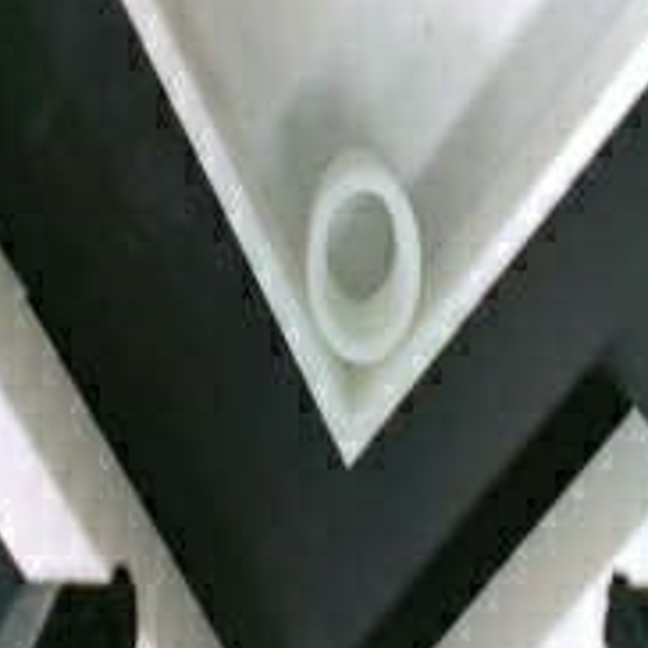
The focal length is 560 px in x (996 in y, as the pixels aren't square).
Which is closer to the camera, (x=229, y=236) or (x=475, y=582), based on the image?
(x=229, y=236)

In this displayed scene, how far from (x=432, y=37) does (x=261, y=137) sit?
5.6 centimetres

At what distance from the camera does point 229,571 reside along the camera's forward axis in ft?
0.669

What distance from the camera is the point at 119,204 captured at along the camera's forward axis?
18.1 centimetres

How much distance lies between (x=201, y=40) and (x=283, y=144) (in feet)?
0.099

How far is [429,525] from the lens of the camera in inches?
7.99

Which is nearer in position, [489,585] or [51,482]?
[51,482]

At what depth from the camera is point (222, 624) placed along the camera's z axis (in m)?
0.207

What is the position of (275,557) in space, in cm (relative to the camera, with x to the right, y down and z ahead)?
(-1.7, 4.7, 20.4)

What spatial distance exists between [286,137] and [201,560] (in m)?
0.091

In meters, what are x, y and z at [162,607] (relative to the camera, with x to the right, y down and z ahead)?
(-0.053, 0.052, 0.187)

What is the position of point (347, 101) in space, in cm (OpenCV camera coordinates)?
(0.7, -4.0, 17.8)

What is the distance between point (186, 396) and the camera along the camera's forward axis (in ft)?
0.631

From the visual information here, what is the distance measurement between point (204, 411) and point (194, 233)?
1.38 inches

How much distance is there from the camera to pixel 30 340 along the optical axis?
0.178 m

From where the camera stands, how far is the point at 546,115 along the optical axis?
174 millimetres

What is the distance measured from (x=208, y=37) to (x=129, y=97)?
0.027m

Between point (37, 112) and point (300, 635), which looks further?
point (300, 635)

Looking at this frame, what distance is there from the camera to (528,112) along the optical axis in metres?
0.180

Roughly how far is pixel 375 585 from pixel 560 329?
8.3 cm

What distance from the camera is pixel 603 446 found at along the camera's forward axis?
19.7 cm
